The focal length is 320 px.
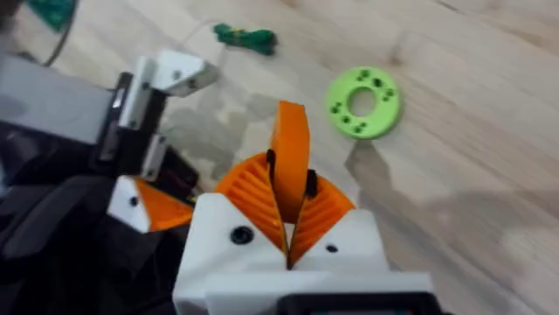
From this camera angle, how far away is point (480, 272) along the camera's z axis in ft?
1.120

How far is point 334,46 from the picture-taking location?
427 mm

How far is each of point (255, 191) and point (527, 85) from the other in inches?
13.18

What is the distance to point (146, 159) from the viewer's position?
34.0 cm

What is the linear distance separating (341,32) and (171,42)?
0.290 metres

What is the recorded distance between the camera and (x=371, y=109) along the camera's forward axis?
39.8cm

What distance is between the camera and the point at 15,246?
0.446 metres

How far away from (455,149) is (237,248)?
31.6cm

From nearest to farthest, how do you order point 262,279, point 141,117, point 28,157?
point 262,279
point 141,117
point 28,157

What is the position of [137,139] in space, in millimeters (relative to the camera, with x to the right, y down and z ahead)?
(-147, -13, 323)

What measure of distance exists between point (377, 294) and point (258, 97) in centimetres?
39.0

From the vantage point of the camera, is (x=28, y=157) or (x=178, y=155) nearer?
(x=28, y=157)

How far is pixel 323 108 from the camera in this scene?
0.426 meters

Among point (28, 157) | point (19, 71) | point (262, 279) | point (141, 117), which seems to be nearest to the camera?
point (262, 279)

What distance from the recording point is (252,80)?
472mm

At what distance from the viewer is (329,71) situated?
427 millimetres

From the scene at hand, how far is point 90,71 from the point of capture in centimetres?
61.5

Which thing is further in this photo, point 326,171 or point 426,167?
point 326,171

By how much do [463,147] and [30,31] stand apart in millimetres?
869

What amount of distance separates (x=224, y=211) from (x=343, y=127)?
0.268m

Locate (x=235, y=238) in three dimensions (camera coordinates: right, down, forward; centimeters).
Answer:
(-2.1, 3.7, 13.7)

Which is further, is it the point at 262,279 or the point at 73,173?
the point at 73,173

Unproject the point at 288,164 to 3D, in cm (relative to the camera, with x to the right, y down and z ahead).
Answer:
(0.3, 0.7, 18.3)
